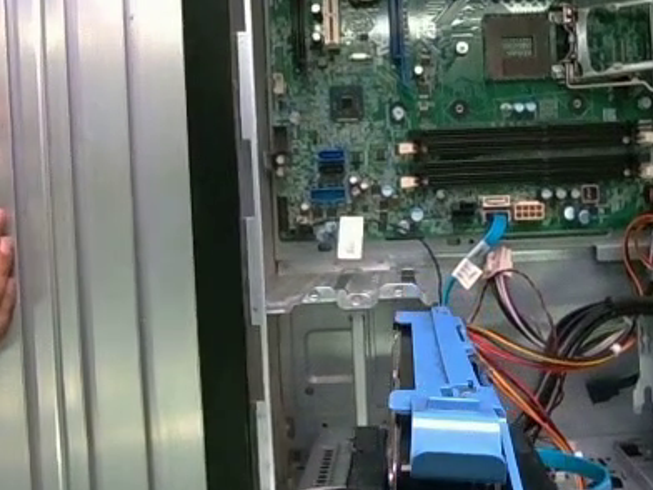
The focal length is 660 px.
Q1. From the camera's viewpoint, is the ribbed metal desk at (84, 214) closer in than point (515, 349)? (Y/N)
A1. N

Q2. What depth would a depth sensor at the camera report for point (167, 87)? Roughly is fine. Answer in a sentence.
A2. The camera is 18 inches from point (167, 87).

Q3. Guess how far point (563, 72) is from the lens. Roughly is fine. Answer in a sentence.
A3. I'd say 16 inches.

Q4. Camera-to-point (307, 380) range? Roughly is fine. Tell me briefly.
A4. About 17 inches from the camera.

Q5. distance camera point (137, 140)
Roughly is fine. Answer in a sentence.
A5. I'd estimate 18 inches.

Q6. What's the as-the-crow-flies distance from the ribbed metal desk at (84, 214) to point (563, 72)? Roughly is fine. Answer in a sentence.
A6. It's about 13 inches.

